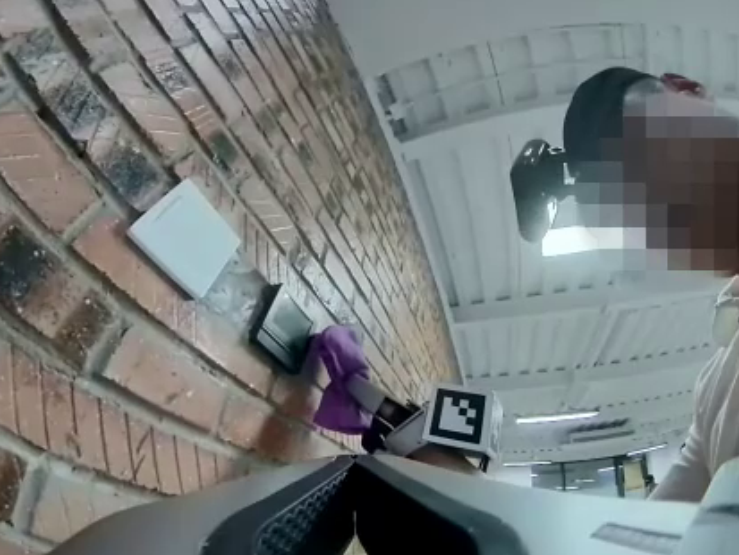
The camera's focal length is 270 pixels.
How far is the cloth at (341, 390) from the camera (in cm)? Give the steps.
Physical size ≈ 13.9 cm
Endpoints: (338, 326), (343, 431)
Size in pixels = √((343 − 338)² + (431 − 326)²) = 105 px
Distance = focal length × physical size ÷ size in pixels = 270 × 13.9 ÷ 105 = 35.7 cm
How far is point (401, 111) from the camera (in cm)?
105.5
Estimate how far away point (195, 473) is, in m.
0.211
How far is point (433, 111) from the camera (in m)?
1.145
